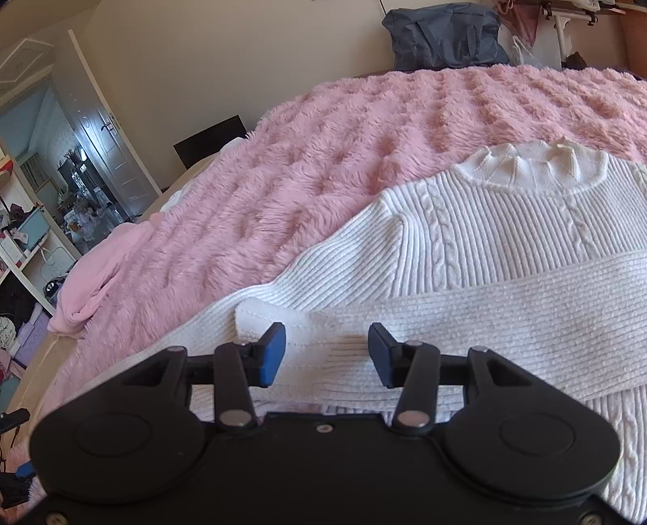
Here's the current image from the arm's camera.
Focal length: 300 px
(1) Can you tell how far the pink fluffy blanket seen at (344, 145) is from the camera? Answer in a sentence.
Solution: That's 37.3 cm.
(2) Can you tell how far the dark blue bag seen at (445, 36) is from the camera? Answer in a sentence.
Solution: That's 92.1 cm.
(3) Can you tell how far pixel (349, 125) is from the camera? Answer in a sentence.
Solution: That's 42.5 cm.
(4) Can you tell how far the open door seen at (101, 120) is from the camera? Answer in a sentence.
Solution: That's 184.7 cm.
